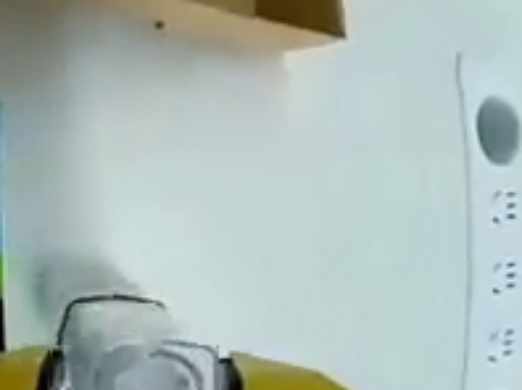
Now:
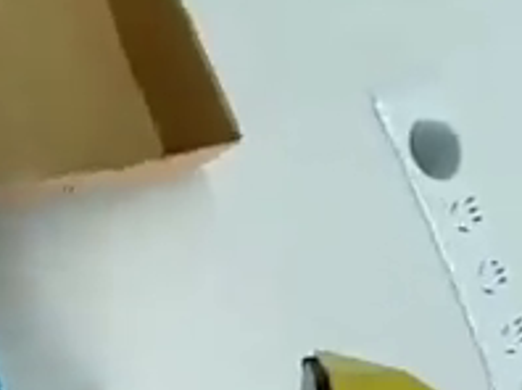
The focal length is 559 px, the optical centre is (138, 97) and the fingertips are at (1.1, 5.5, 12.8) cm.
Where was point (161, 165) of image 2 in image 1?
[267, 28]
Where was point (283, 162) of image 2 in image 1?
[363, 81]
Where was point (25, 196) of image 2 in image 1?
[110, 14]
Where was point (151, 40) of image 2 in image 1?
out of view
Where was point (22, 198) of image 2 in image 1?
[105, 16]
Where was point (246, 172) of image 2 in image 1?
[326, 78]
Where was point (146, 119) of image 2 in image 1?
out of view
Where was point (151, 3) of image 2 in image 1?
out of view
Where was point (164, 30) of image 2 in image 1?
out of view
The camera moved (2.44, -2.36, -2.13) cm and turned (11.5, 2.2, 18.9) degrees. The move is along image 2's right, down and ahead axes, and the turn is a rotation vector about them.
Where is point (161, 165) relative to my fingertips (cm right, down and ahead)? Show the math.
Same point in image 1: (267, 28)
Lens distortion: small
Without the rotation = (267, 28) rotated by (-11.5, -2.2, -18.9) degrees = (233, 105)
Parallax in x = 233 − 161 = 72 px
Pixels from centre = 233 − 138 = 95 px
Depth = (focal length × move right − pixels from centre × move ahead) ÷ parallax = (559 × 2.44 − 95 × (-2.13)) ÷ 72 = (1363.96 − (-202.35)) ÷ 72 = 1566.31 ÷ 72 = 21.8 cm
Right of the camera = (x − centre x) × depth ÷ focal length = (161 − 138) × 21.8 ÷ 559 = 0.9 cm
Down from the camera = (y − centre y) × depth ÷ focal length = (165 − 97) × 21.8 ÷ 559 = 2.7 cm
From the fingertips = (right, down, depth) − fingertips = (0.9, 2.7, 21.8) − (1.1, 5.5, 12.8) = (-0.2, -2.8, 9.0) cm
Between the fingers? no
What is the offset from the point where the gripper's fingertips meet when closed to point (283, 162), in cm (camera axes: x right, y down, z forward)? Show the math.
Same point in image 1: (363, 81)
Lens distortion: too large to triangulate
Depth by eye ≈ 28.7 cm
Right of the camera ≈ 7.6 cm
Down from the camera ≈ 3.4 cm
From the fingertips = (right, down, depth) − fingertips = (7.6, 3.4, 28.7) − (1.1, 5.5, 12.8) = (6.5, -2.1, 15.9) cm
Between the fingers? no
